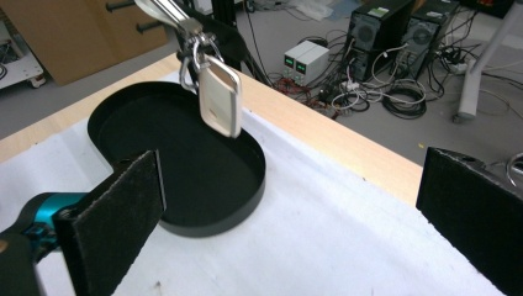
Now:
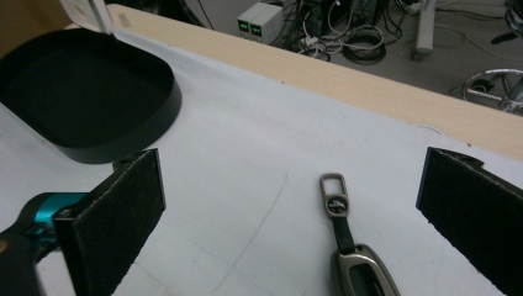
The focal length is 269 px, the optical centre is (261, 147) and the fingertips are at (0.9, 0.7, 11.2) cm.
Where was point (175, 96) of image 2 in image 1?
[264, 179]
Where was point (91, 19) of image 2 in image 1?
[225, 120]
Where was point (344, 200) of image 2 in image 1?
out of view
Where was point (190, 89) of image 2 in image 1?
[272, 167]
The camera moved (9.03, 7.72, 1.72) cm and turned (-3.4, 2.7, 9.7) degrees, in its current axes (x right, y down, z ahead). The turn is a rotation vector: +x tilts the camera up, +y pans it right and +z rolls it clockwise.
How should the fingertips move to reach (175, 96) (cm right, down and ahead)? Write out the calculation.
Match in image 1: (264, 179)
Lens distortion: small
Corrected for the turn = (264, 179) rotated by (3.4, -2.7, -9.7) degrees = (255, 163)
Disparity in x = 255 - 175 = 80 px
Pixels from centre = 255 - 261 = -6 px
Depth = (focal length * move right - pixels from centre * move ahead) / disparity = (269 * 9.03 - (-6) * 1.72) / 80 = (2429.07 - (-10.32)) / 80 = 2439.39 / 80 = 30.5 cm
Right of the camera = (x - centre x) * depth / focal length = (175 - 261) * 30.5 / 269 = -9.8 cm
Down from the camera = (y - centre y) * depth / focal length = (96 - 147) * 30.5 / 269 = -5.8 cm
From the fingertips = (right, down, depth) - fingertips = (-9.8, -5.8, 30.5) - (0.9, 0.7, 11.2) = (-10.7, -6.5, 19.3) cm
Would closing now pinch that exact spot? no
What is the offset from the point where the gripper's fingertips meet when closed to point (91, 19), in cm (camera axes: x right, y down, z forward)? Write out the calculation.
Match in image 1: (225, 120)
Lens distortion: small
Corrected for the turn = (225, 120) rotated by (3.4, -2.7, -9.7) degrees = (206, 111)
Disparity in x = 206 - 91 = 115 px
Pixels from centre = 206 - 261 = -55 px
Depth = (focal length * move right - pixels from centre * move ahead) / disparity = (269 * 9.03 - (-55) * 1.72) / 115 = (2429.07 - (-94.6)) / 115 = 2523.67 / 115 = 21.9 cm
Right of the camera: about -14.0 cm
Down from the camera: about -10.6 cm
From the fingertips = (right, down, depth) - fingertips = (-14.0, -10.6, 21.9) - (0.9, 0.7, 11.2) = (-14.9, -11.3, 10.7) cm
Would closing now pinch that exact spot? no
